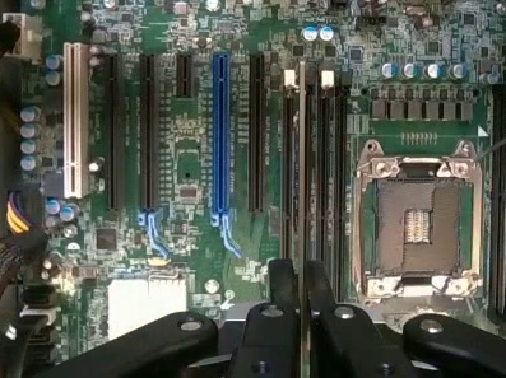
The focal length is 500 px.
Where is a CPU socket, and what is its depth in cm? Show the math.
Pixel: (416, 223)
Edge pixels: (417, 157), (417, 295)
Size in the image = 295 - 157 = 138 px
True size ≈ 8.2 cm
Distance = focal length · true size / size in the image = 500 · 8.2 / 138 = 29.7 cm
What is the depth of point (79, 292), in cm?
29.3
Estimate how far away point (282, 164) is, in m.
0.293
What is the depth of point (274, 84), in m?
0.292
